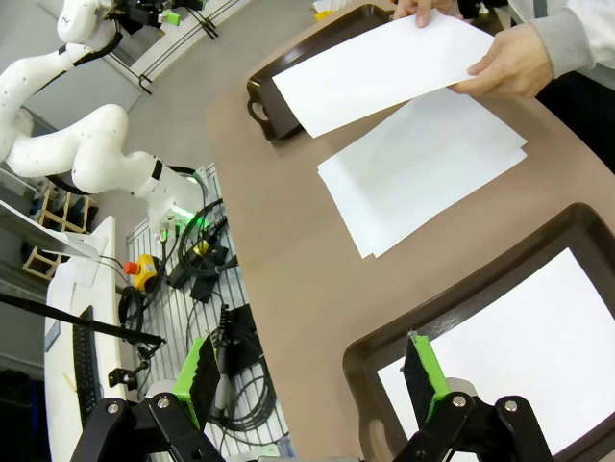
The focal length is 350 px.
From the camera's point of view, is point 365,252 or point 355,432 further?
point 365,252

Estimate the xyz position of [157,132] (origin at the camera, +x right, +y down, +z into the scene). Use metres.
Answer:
(-1.526, -1.089, 3.106)

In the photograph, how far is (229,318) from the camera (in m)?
0.748

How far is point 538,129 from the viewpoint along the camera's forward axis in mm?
436

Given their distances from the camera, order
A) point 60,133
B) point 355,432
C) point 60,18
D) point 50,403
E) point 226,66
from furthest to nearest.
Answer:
point 226,66
point 50,403
point 60,133
point 60,18
point 355,432

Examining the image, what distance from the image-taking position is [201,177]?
1031 mm

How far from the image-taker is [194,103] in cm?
293.6

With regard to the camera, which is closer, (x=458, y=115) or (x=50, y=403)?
(x=458, y=115)

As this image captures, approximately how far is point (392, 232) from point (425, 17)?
316mm

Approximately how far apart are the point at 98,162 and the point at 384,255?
0.648 m

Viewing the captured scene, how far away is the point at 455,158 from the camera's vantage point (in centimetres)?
49.2

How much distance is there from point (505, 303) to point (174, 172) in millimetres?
841

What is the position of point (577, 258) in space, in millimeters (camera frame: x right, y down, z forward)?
(339, 21, 347)

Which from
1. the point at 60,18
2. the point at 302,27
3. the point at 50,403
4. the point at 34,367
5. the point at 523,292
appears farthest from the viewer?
the point at 302,27

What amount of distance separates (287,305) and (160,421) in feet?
1.521

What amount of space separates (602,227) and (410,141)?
334 mm

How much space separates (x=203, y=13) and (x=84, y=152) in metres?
3.785

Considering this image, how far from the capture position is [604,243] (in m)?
0.323

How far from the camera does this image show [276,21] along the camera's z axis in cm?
288.0

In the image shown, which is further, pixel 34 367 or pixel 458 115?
pixel 34 367

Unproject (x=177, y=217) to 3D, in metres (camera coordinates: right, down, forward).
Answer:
(-0.370, -0.069, 0.914)

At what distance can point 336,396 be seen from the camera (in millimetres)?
444

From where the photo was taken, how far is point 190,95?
10.018 feet
